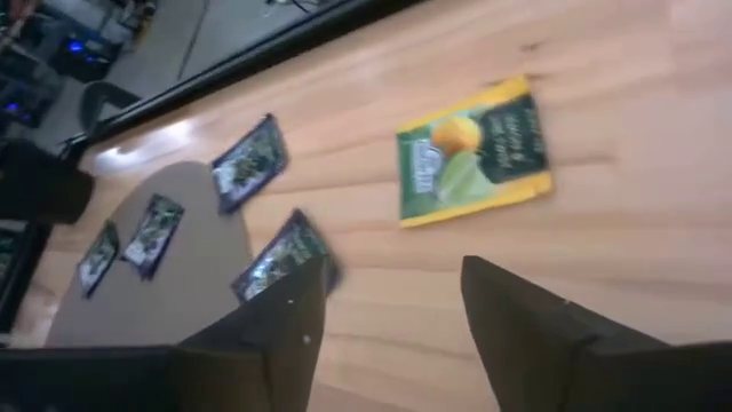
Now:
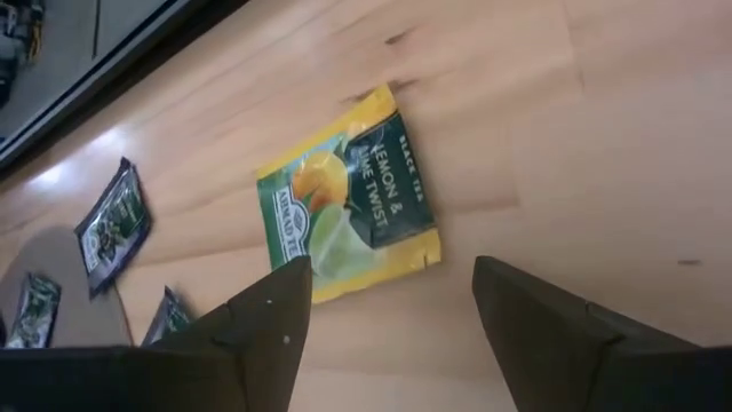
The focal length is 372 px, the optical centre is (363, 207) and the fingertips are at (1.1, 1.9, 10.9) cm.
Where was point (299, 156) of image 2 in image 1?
[438, 118]
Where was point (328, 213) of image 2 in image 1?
[461, 157]
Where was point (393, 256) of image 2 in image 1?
[509, 189]
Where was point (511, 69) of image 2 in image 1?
[624, 72]
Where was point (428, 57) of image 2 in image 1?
[556, 60]
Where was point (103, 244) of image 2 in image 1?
[238, 174]
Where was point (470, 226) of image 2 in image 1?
[576, 173]
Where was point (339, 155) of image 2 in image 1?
[474, 119]
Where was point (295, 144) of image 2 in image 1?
[435, 111]
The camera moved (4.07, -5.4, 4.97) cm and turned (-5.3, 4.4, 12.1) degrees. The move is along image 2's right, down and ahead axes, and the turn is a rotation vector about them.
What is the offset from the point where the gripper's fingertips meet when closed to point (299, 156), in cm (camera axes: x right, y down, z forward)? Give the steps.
In image 1: (438, 118)
Lens distortion: small
Corrected for the turn = (438, 118) rotated by (5.3, -4.4, -12.1) degrees = (386, 71)
Shift in x = 386 − 299 = 87 px
Pixels from centre = 386 − 363 = 23 px
Depth = (focal length × move right − pixels from centre × move ahead) / shift = (372 × 4.07 − 23 × 4.97) / 87 = (1514.04 − 114.31) / 87 = 1399.73 / 87 = 16.1 cm
Right of the camera = (x − centre x) × depth / focal length = (299 − 363) × 16.1 / 372 = -2.8 cm
Down from the camera = (y − centre y) × depth / focal length = (156 − 207) × 16.1 / 372 = -2.2 cm
From the fingertips = (right, down, depth) − fingertips = (-2.8, -2.2, 16.1) − (1.1, 1.9, 10.9) = (-3.9, -4.1, 5.2) cm
Would closing now pinch that exact spot? no
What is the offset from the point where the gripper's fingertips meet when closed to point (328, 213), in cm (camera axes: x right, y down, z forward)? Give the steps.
In image 1: (461, 157)
Lens distortion: small
Corrected for the turn = (461, 157) rotated by (5.3, -4.4, -12.1) degrees = (417, 106)
Shift in y = 106 − 213 = -107 px
Pixels from centre = 106 − 207 = -101 px
Depth = (focal length × move down − pixels from centre × move ahead) / shift = (372 × (-5.4) − (-101) × 4.97) / (-107) = (-2008.8 − (-501.97)) / (-107) = -1506.83 / (-107) = 14.1 cm
Right of the camera = (x − centre x) × depth / focal length = (328 − 363) × 14.1 / 372 = -1.3 cm
Down from the camera = (y − centre y) × depth / focal length = (213 − 207) × 14.1 / 372 = 0.2 cm
From the fingertips = (right, down, depth) − fingertips = (-1.3, 0.2, 14.1) − (1.1, 1.9, 10.9) = (-2.4, -1.7, 3.2) cm
Would closing now pinch that exact spot? no
